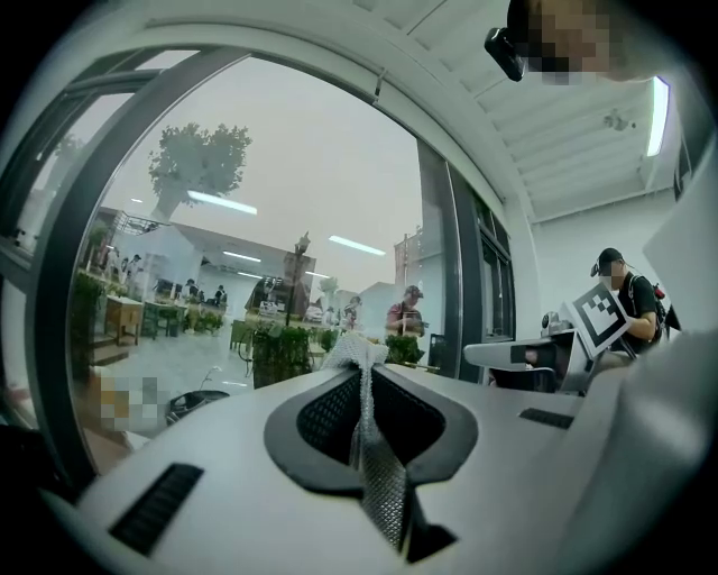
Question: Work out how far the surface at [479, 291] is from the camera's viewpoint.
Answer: 808 mm

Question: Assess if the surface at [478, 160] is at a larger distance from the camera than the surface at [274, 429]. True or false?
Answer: True

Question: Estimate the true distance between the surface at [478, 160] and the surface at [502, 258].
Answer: 900 mm

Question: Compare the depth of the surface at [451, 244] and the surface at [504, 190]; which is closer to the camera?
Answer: The surface at [451, 244]

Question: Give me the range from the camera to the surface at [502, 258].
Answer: 1272 mm

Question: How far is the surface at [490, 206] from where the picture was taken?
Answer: 1082 mm

